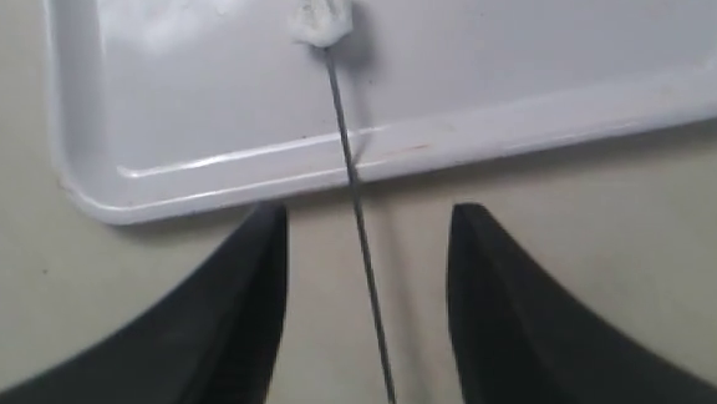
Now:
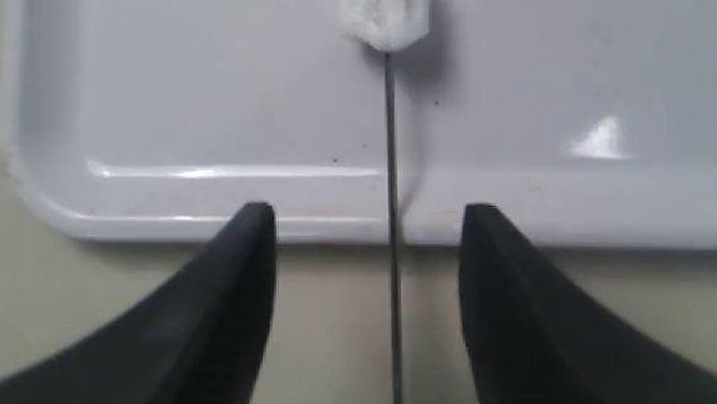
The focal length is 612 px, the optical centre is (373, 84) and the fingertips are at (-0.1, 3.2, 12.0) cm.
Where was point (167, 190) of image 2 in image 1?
[181, 177]
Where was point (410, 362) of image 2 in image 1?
[379, 273]
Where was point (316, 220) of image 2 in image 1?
[294, 178]
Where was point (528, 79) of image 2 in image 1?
[433, 52]
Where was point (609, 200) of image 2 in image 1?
[505, 122]
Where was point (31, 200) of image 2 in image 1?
[81, 203]
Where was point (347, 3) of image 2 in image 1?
[291, 18]
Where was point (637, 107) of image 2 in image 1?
[511, 56]
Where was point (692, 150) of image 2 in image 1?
[556, 78]
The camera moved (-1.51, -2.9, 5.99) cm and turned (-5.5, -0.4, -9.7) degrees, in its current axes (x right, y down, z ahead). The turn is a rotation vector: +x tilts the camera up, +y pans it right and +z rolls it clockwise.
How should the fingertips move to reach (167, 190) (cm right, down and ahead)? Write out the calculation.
In image 1: (181, 177)
Lens distortion: small
With the camera's turn undone = (181, 177) rotated by (5.5, 0.4, 9.7) degrees = (179, 85)
Parallax in y = 85 - 190 = -105 px
Pixels from centre = 85 - 84 = 1 px
Depth = (focal length * move down - pixels from centre * move ahead) / parallax = (612 * (-2.9) - 1 * 5.99) / (-105) = (-1774.8 - 5.99) / (-105) = -1780.79 / (-105) = 17.0 cm
Right of the camera = (x - centre x) * depth / focal length = (167 - 373) * 17.0 / 612 = -5.7 cm
Down from the camera = (y - centre y) * depth / focal length = (190 - 84) * 17.0 / 612 = 2.9 cm
From the fingertips = (right, down, depth) - fingertips = (-5.7, 2.9, 17.0) - (-0.1, 3.2, 12.0) = (-5.6, -0.3, 5.0) cm
Between the fingers? no
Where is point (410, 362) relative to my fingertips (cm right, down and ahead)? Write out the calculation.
In image 1: (379, 273)
Lens distortion: small
With the camera's turn undone = (379, 273) rotated by (5.5, 0.4, 9.7) degrees = (357, 209)
Parallax in y = 209 - 362 = -153 px
Pixels from centre = 209 - 84 = 125 px
Depth = (focal length * move down - pixels from centre * move ahead) / parallax = (612 * (-2.9) - 125 * 5.99) / (-153) = (-1774.8 - 748.75) / (-153) = -2523.55 / (-153) = 16.5 cm
Right of the camera = (x - centre x) * depth / focal length = (410 - 373) * 16.5 / 612 = 1.0 cm
Down from the camera = (y - centre y) * depth / focal length = (362 - 84) * 16.5 / 612 = 7.5 cm
From the fingertips = (right, down, depth) - fingertips = (1.0, 7.5, 16.5) - (-0.1, 3.2, 12.0) = (1.1, 4.3, 4.5) cm
Between the fingers? no
